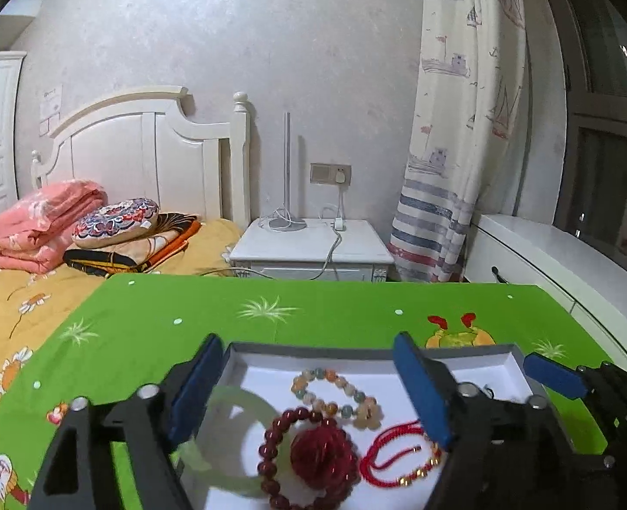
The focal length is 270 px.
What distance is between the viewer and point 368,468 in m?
0.135

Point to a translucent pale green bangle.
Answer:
[231, 442]

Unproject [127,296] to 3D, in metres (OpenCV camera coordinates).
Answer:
(-0.271, 0.057, 0.319)

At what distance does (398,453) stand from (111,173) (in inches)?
58.79

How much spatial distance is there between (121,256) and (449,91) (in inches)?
46.34

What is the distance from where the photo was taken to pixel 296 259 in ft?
2.656

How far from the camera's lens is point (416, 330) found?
0.287 meters

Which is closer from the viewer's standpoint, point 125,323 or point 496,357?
point 496,357

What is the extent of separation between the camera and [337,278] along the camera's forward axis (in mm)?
826

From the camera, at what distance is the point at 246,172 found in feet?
3.519

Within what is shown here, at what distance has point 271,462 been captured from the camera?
0.118 m

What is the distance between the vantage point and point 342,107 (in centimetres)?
100.2

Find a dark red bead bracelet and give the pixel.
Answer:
[301, 460]

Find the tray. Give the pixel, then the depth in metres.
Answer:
(366, 355), 0.219 metres

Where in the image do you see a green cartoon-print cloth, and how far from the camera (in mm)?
(309, 312), 317 mm

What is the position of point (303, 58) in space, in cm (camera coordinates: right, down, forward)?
(-3.8, -83.2, 90.8)

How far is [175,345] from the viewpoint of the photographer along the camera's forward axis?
0.808 ft

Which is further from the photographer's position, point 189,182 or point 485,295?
point 189,182

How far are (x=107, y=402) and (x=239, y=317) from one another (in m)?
0.183

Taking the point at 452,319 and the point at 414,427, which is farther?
the point at 452,319

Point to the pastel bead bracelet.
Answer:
(335, 393)

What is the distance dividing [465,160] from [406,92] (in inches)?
20.93
